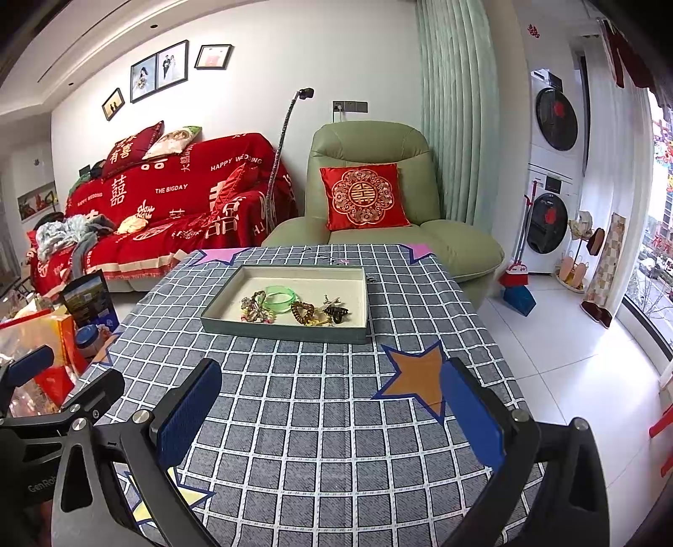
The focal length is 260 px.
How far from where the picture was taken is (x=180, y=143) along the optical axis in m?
1.460

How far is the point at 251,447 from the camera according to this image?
0.253 metres

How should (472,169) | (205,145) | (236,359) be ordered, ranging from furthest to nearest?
(205,145), (472,169), (236,359)

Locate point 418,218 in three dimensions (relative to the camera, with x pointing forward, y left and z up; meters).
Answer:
(1.321, -0.486, 0.376)

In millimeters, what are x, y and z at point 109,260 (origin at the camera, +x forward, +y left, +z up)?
(1199, 1400, 171)

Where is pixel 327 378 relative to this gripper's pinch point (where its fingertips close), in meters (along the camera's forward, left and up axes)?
(0.219, 0.004, -0.092)

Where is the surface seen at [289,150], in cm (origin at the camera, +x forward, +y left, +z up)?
(171.9, 29.7, 102.2)

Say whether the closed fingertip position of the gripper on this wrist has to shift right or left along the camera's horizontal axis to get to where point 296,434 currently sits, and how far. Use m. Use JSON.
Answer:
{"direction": "left", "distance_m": 0.041}

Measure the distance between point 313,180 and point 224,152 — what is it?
740mm

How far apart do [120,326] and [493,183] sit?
1.487m

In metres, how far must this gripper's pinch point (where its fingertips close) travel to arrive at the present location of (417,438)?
0.219

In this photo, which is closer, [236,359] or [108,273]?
[236,359]

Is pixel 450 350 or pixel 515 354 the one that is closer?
pixel 450 350

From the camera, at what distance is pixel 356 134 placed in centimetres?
130.9

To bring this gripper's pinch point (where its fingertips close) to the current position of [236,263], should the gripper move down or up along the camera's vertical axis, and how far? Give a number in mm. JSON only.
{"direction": "up", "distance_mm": 103}

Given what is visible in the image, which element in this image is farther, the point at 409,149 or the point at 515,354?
the point at 409,149

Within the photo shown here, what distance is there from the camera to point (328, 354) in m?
0.389

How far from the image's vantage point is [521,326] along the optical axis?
48.68 inches

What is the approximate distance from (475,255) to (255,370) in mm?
879

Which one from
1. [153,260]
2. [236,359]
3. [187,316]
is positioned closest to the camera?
[236,359]

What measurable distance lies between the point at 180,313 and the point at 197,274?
0.564ft

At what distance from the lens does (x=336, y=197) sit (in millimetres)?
1231

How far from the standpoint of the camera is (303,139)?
1.687m

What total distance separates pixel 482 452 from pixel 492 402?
0.72 inches

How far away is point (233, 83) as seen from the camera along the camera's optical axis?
1.451 m

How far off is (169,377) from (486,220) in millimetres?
1365

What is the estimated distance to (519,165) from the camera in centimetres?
99.3
